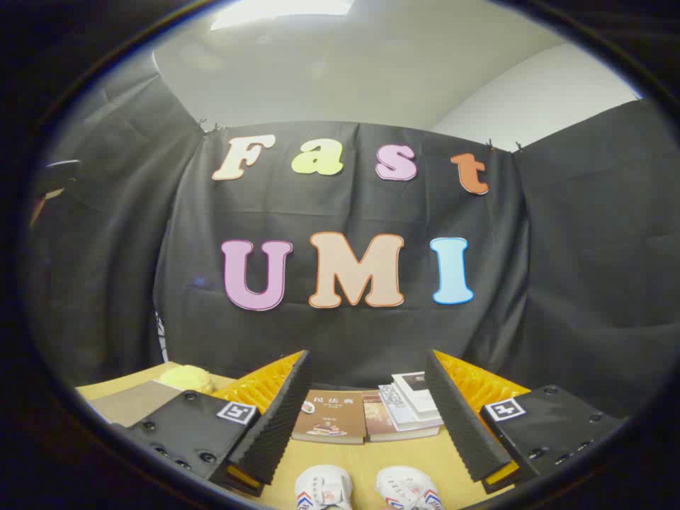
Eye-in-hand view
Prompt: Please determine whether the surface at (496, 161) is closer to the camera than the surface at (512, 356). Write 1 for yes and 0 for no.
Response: 0

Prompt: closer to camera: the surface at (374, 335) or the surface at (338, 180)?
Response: surface at (374, 335)

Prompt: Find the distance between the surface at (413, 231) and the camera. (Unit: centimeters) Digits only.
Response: 95.5

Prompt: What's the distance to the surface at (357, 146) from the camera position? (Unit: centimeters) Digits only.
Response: 108.8

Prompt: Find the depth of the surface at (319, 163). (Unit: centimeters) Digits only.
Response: 107.7

